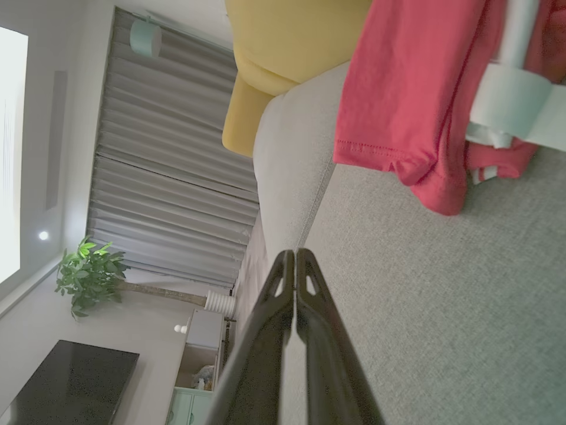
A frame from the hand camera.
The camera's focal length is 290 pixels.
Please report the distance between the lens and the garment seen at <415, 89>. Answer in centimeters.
Depth: 16.6 centimeters.

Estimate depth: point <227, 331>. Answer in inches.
130.6 inches, roughly.

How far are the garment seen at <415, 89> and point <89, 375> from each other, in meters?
My estimate is 3.048 meters.

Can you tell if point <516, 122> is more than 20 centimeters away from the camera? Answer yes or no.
no

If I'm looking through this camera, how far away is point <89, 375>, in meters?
2.292 meters or so.

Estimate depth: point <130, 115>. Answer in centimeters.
The depth is 344.1 centimeters.

